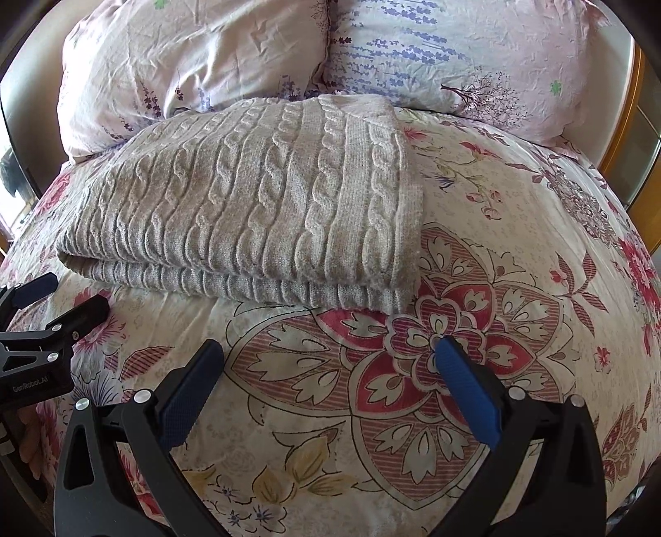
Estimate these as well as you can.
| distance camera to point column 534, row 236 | 0.159 m |
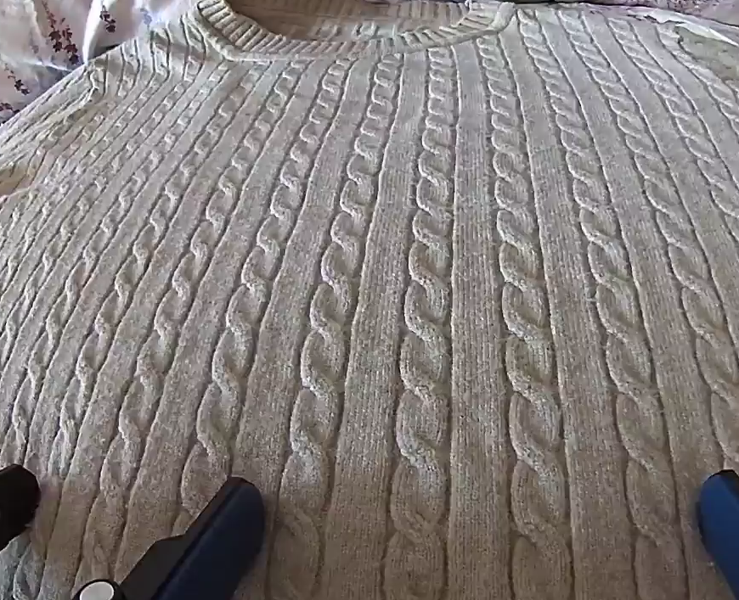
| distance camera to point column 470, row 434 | 0.123 m |
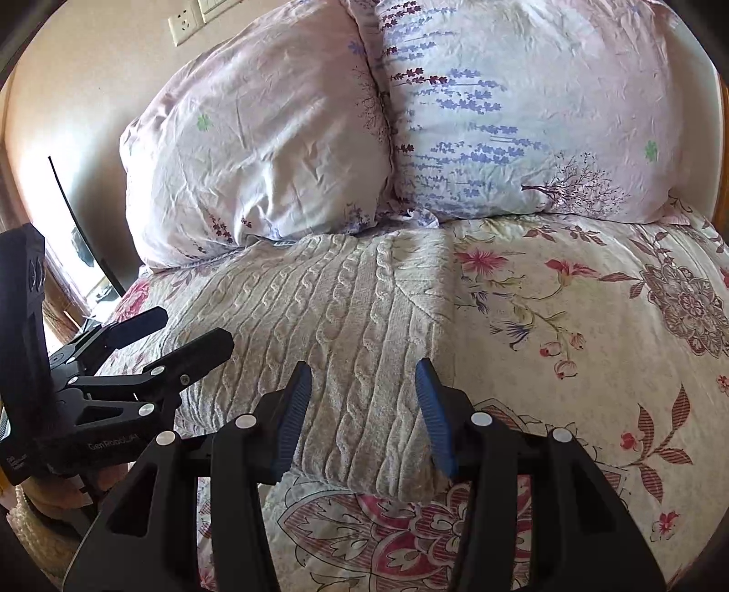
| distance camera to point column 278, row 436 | 0.073 m |
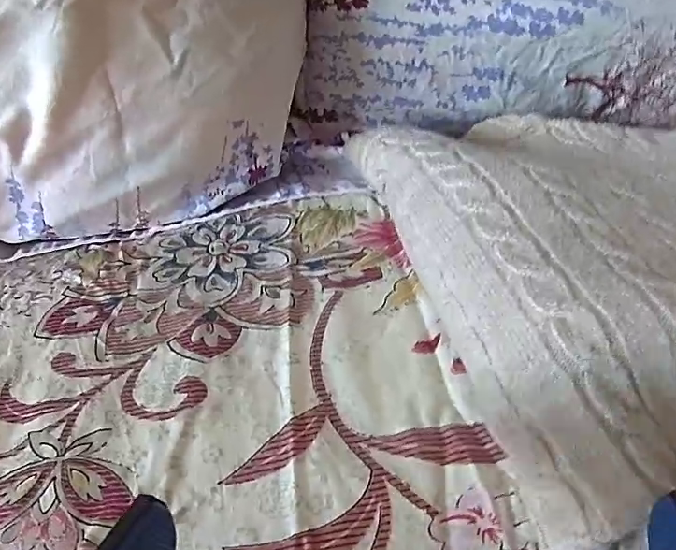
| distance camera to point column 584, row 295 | 0.167 m |
